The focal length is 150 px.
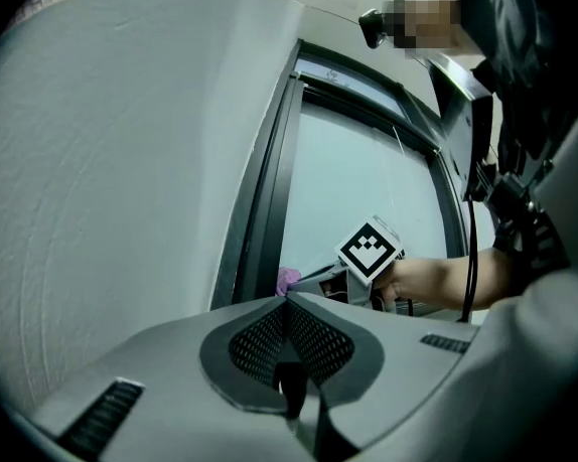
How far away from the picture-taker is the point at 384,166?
1.712 feet

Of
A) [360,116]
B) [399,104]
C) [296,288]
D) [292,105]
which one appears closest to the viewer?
[296,288]

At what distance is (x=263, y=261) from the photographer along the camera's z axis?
25.6 cm

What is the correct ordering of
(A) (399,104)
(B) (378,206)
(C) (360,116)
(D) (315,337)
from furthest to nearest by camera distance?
(A) (399,104) > (C) (360,116) > (B) (378,206) > (D) (315,337)

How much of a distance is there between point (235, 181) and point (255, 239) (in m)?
0.111

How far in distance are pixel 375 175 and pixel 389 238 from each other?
16.93 inches

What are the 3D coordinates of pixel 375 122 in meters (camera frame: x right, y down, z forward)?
(0.390, -0.481, 0.536)

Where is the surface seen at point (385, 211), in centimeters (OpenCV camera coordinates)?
(32.4, -6.2, 46.3)

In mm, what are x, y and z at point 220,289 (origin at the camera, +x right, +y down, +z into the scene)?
(-110, 95, 224)

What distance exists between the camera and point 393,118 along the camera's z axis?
50.5 cm

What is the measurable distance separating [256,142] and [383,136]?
2.112 ft

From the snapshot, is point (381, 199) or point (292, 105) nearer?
point (292, 105)

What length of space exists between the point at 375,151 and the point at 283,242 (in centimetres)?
53.6

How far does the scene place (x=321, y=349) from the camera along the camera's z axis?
2.88 inches

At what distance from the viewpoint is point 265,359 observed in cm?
8.1

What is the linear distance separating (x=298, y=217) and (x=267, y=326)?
0.318 meters

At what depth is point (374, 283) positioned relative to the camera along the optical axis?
0.628ft

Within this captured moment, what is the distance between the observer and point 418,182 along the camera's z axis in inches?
22.22

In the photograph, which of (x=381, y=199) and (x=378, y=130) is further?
(x=378, y=130)

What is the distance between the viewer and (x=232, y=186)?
252 mm

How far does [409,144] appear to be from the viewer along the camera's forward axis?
1.983ft

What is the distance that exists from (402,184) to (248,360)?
0.714 m

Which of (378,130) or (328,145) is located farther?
(378,130)
